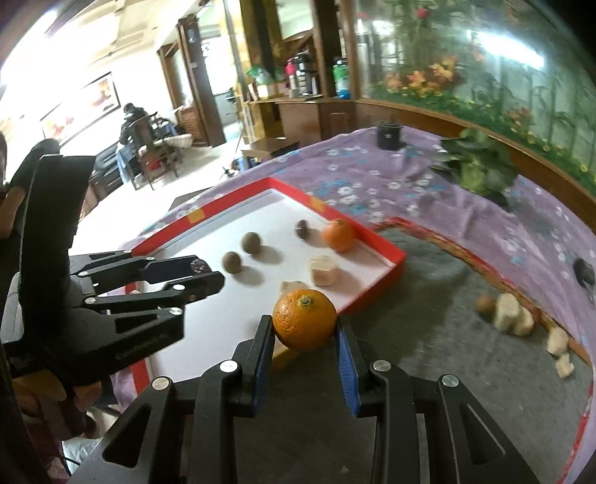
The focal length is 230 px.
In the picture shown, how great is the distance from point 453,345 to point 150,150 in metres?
3.18

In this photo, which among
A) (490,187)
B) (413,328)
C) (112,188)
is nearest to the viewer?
(413,328)

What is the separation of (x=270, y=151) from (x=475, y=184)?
126.1 centimetres

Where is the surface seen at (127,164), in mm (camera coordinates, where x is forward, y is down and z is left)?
(2358, -1446, 2469)

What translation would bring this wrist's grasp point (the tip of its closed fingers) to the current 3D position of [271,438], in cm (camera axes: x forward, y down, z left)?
(0.2, 8.9, 2.2)

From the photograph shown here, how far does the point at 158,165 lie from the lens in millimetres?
2714

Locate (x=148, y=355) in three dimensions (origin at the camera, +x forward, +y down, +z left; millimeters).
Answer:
(88, 44, 74)

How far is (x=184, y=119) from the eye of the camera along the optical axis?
10.456 feet

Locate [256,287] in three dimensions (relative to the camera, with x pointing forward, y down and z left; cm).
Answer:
(22.3, 2.3, 4.3)

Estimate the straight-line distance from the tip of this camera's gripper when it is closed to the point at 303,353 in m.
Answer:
0.06

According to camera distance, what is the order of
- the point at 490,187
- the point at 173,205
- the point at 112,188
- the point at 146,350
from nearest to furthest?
1. the point at 146,350
2. the point at 490,187
3. the point at 173,205
4. the point at 112,188

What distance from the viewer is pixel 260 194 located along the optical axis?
0.35 meters

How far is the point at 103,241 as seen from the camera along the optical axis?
1825mm

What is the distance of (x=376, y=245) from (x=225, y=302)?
159 millimetres

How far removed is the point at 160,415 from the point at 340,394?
0.13 meters

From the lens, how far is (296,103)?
1.30 meters

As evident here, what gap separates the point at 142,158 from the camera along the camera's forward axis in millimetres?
2172

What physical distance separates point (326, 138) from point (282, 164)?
119.7cm

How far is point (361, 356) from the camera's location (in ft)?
0.27

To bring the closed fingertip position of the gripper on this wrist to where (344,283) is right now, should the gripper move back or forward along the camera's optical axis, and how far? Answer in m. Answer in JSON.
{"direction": "forward", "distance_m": 0.085}

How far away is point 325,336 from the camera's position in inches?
4.24

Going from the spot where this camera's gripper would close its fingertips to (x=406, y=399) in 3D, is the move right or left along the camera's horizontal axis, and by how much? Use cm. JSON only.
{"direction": "right", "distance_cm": 3.2}

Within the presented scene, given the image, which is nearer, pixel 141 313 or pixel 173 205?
pixel 141 313

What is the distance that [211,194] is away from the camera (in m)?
0.38

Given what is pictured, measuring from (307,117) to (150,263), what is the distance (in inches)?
61.62

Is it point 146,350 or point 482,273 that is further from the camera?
point 482,273

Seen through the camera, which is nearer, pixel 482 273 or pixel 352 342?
pixel 352 342
